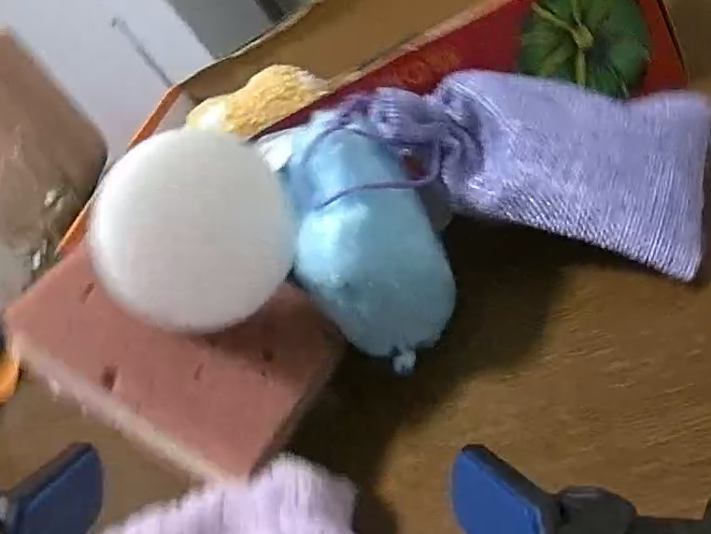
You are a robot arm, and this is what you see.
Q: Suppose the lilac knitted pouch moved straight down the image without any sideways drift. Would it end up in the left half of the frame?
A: no
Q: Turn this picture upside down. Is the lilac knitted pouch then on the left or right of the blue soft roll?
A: left
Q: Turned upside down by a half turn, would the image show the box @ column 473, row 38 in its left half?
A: yes
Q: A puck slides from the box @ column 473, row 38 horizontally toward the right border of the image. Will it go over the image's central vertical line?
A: no
